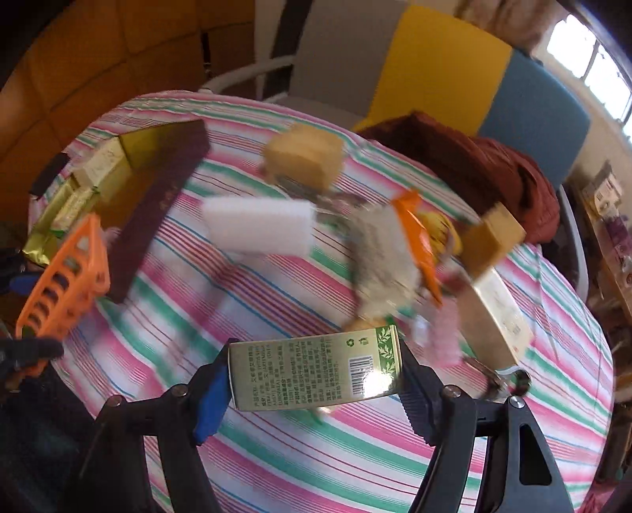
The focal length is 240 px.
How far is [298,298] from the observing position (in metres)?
0.23

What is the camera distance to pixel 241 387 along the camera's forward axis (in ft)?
0.30

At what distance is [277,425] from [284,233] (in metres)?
0.17

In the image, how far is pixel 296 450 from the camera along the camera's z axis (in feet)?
0.56

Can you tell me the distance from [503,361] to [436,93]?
0.80 metres

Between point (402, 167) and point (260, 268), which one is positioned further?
point (402, 167)

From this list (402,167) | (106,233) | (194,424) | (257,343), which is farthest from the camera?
(402,167)

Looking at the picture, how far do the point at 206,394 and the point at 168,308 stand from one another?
17.9 cm

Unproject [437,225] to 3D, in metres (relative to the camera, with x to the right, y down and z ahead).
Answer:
(0.132, -0.054, 0.235)

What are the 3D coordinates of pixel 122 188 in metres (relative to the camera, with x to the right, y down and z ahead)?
(-0.315, -0.144, 0.288)

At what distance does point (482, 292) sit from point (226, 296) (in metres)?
0.26

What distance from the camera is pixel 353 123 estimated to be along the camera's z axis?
2.402 ft

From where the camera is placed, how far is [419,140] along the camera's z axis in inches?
15.01

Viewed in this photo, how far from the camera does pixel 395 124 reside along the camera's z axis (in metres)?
0.57

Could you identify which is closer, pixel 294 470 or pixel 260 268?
pixel 294 470

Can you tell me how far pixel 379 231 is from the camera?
0.684ft

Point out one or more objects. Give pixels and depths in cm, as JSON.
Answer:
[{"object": "orange packet", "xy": [419, 237], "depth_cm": 20.8}, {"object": "red jacket", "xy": [494, 166], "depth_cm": 23.7}, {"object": "cream box", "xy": [498, 316], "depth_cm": 19.5}, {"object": "striped tablecloth", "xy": [316, 442], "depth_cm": 17.6}, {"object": "white sponge", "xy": [259, 225], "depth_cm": 21.0}]

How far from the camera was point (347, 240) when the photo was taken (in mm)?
269
